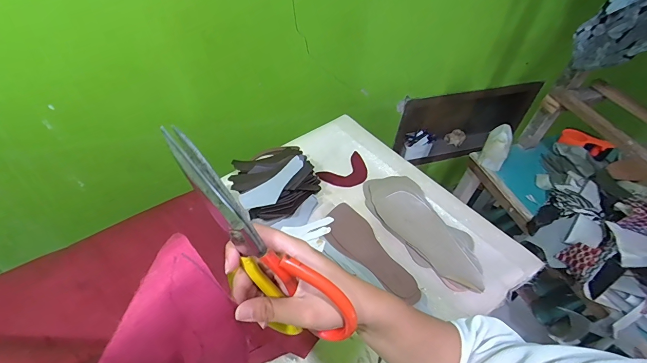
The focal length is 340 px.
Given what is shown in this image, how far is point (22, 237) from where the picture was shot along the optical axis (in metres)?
1.246

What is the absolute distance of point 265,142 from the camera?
124.2 centimetres

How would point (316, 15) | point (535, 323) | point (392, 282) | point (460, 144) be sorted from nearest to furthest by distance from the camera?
point (392, 282) < point (316, 15) < point (535, 323) < point (460, 144)

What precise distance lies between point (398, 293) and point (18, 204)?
4.149 feet

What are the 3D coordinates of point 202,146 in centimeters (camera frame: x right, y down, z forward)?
(-41.0, -11.9, 116.3)

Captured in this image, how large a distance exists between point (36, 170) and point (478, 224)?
127.5 centimetres

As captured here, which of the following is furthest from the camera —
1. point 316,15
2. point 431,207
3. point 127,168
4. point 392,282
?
point 127,168

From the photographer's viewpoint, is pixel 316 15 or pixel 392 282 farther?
pixel 316 15

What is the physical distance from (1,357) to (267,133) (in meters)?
0.909

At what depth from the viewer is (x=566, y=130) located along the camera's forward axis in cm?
107.0

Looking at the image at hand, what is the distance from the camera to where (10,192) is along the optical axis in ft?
3.621

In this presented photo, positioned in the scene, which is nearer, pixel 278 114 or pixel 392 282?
pixel 392 282

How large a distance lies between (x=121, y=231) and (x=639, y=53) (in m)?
1.129

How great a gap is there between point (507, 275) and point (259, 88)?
34.29 inches

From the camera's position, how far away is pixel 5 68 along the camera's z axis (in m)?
0.818

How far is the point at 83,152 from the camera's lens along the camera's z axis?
1.059 m

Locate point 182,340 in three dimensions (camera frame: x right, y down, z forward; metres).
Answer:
(-0.099, 0.112, 0.241)

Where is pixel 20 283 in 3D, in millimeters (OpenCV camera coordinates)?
(-569, 192, 647)

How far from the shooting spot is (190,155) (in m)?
0.214

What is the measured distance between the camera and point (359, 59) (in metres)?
1.108

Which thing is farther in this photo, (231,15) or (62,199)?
(62,199)

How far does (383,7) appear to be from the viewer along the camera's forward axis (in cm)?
97.2

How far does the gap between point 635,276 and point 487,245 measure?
1.167ft
